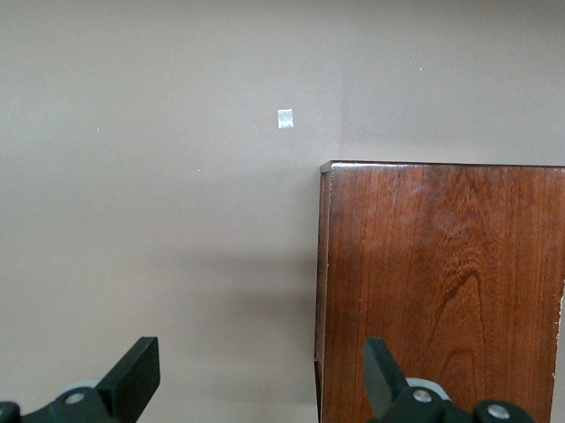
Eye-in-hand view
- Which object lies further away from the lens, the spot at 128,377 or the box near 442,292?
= box near 442,292
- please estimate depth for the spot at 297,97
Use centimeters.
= 56.2
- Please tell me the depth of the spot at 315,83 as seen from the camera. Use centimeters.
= 55.9
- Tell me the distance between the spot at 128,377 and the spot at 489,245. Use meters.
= 0.371
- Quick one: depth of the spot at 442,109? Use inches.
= 21.9
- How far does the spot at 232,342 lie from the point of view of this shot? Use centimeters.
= 60.7
